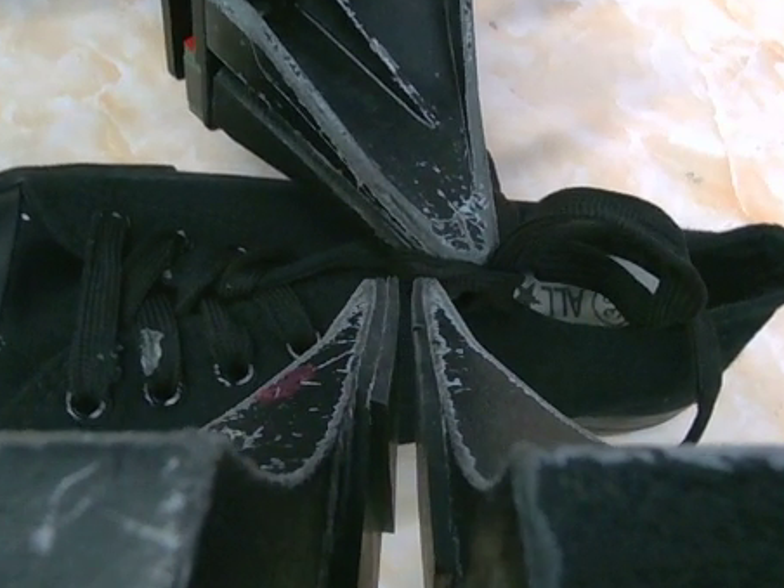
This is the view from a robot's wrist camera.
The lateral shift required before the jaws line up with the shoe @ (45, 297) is 0.08 m left.
